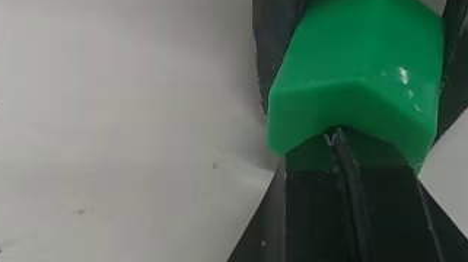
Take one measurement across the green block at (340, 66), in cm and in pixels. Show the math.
True span ≈ 2.7 cm
Endpoints: (285, 60), (440, 77)
Span in pixels = √((440 - 285)² + (77 - 60)²) = 156 px
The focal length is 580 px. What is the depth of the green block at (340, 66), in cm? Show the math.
Distance from the camera = focal length × true span / span in pixels = 580 × 2.7 / 156 = 10.0 cm
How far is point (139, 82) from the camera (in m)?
0.12
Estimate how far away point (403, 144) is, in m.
0.10
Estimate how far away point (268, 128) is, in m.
0.10
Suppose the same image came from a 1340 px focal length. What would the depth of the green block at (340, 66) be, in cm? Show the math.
Distance from the camera = focal length × true span / span in pixels = 1340 × 2.7 / 156 = 23.2 cm
